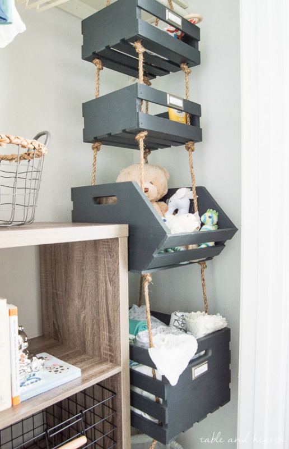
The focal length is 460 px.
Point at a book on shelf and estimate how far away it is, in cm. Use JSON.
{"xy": [14, 353], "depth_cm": 98.4}
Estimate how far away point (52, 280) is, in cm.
132.4
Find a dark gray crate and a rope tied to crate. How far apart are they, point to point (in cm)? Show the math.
Dark gray crate: pixel (150, 224), depth ~ 112.2 cm
Rope tied to crate: pixel (96, 145), depth ~ 134.1 cm
Gap across the image ~ 27.5 cm
Depth gap = 134.1 - 112.2 = 21.9 cm
Total distance = sqrt(gap across the image**2 + depth gap**2) = sqrt(27.5**2 + 21.9**2) = 35.2 cm
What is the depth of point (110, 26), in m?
1.221
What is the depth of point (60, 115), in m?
1.423
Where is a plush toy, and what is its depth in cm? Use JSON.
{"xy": [149, 183], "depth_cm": 138.4}
